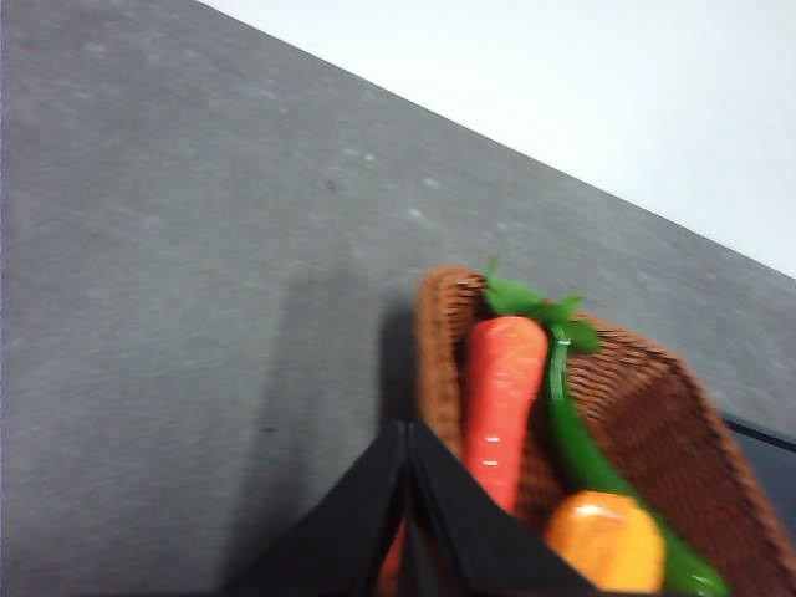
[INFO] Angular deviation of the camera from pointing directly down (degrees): 55
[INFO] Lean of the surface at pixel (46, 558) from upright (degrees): 90
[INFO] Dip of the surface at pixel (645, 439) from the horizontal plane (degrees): 68
